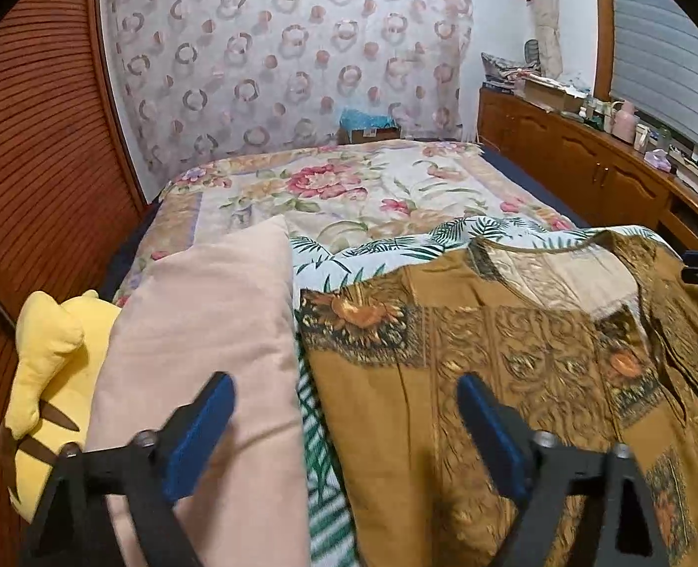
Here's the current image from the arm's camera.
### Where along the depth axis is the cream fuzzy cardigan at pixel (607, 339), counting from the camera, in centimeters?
not in this picture

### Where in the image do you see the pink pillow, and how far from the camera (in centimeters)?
(204, 338), 15.4 centimeters

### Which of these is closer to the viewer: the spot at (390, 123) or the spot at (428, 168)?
spot at (428, 168)

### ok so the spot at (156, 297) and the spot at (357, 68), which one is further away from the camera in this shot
spot at (357, 68)

